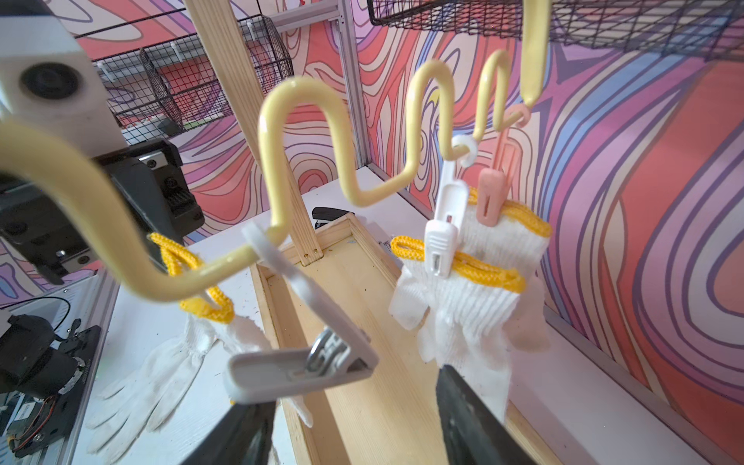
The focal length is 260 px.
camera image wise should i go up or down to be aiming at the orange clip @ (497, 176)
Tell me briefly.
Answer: Up, in its own frame.
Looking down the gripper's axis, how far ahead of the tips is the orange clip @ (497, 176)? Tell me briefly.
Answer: About 3.5 inches along the axis.
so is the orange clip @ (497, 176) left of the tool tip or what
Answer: No.
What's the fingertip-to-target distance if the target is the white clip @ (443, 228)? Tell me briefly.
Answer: About 3.0 inches straight-line.
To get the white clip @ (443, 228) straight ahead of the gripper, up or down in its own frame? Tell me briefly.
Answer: It's up in the gripper's frame.
